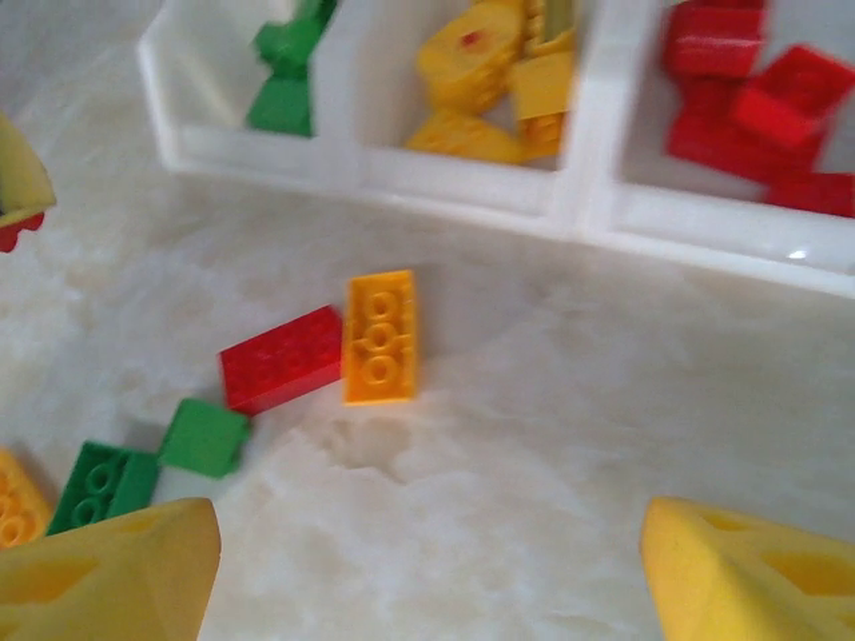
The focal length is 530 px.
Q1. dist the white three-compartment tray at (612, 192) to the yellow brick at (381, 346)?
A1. 12.2 cm

